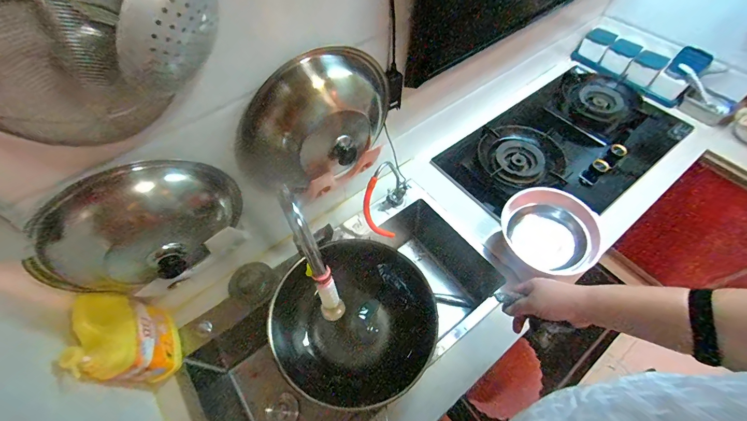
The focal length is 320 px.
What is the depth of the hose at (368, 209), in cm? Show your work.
Endpoints: (372, 176), (391, 238)
True size ~ 15.0 cm
Size in pixels = sqrt((391 - 372)**2 + (238 - 176)**2) = 65 px
Depth = focal length * true size / size in pixels = 320 * 15.0 / 65 = 73.8 cm
